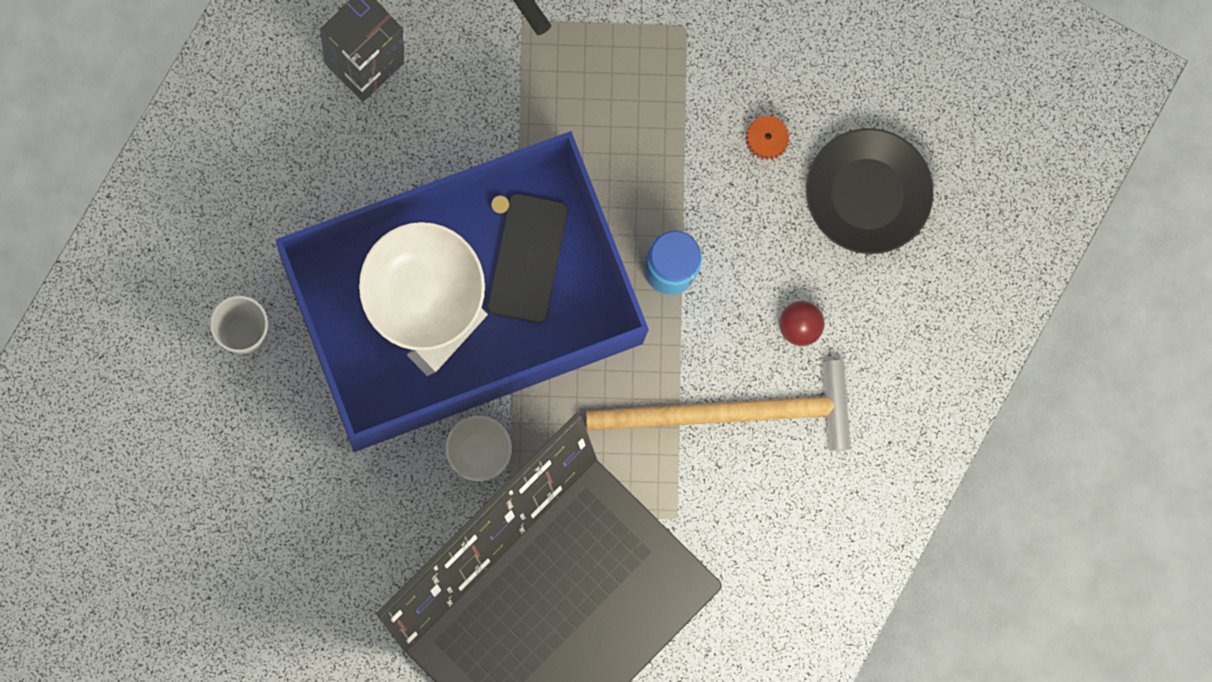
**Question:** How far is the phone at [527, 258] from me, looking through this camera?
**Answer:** ~4.21m.

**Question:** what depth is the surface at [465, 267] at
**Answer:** ~4.12m.

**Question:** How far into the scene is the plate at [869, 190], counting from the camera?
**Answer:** ~4.26m.

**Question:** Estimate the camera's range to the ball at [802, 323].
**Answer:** ~4.18m.

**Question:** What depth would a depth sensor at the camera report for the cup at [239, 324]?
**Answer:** ~4.19m.

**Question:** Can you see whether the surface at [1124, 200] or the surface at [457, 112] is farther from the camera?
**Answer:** The surface at [1124, 200].

